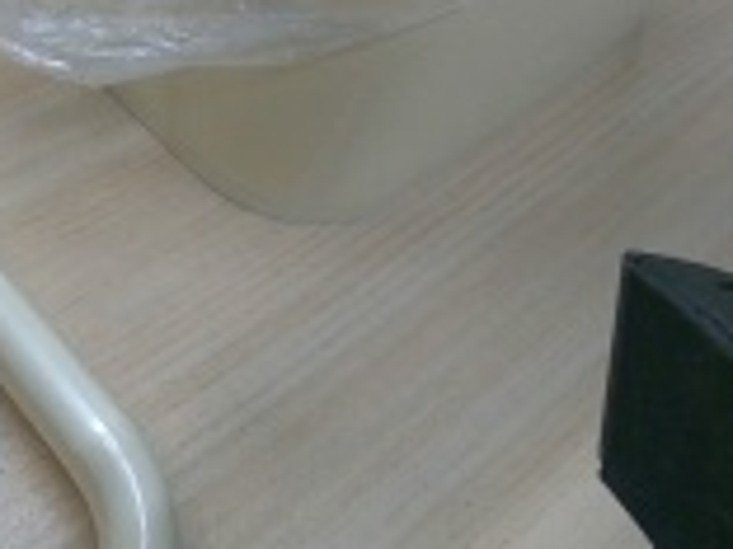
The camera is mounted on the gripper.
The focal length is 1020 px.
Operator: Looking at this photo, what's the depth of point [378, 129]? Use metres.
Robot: 0.17 m
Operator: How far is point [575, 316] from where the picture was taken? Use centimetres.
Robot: 20 cm
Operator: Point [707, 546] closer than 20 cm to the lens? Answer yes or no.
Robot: yes
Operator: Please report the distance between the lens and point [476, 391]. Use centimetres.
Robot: 18 cm
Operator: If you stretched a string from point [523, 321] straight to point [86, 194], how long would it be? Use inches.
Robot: 3 in
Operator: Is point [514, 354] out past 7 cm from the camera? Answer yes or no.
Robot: yes
